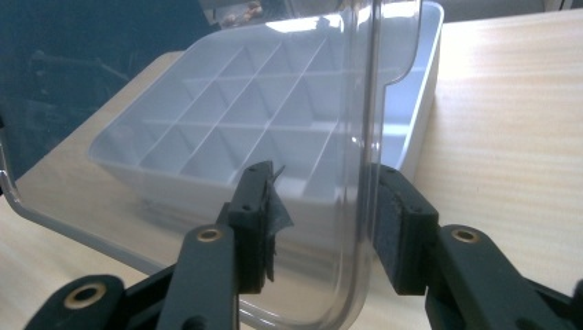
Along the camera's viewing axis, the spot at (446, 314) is 6.1 cm out.
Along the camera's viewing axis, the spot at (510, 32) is 34.3 cm out.
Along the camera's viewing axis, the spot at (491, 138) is 25.9 cm out.
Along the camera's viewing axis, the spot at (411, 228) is 7.2 cm out.
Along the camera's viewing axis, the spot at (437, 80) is 32.7 cm out.
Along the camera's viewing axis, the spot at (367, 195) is 9.3 cm out.
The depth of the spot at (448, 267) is 6.2 cm.
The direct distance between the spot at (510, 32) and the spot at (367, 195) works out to 37.7 cm.
